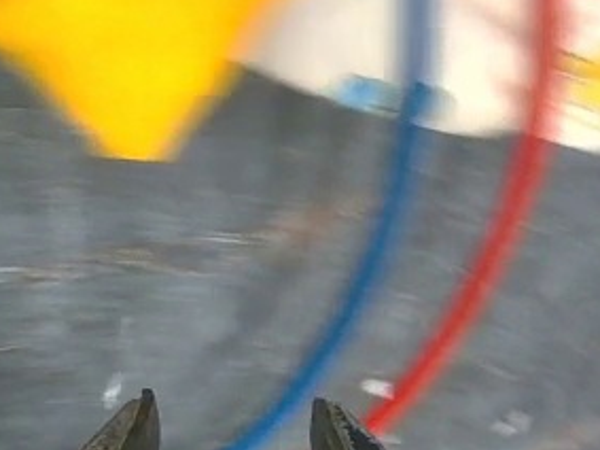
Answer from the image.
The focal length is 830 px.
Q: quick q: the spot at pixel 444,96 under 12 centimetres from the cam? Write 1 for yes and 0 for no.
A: 0
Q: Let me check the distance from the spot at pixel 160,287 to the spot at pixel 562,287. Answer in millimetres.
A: 122 millimetres
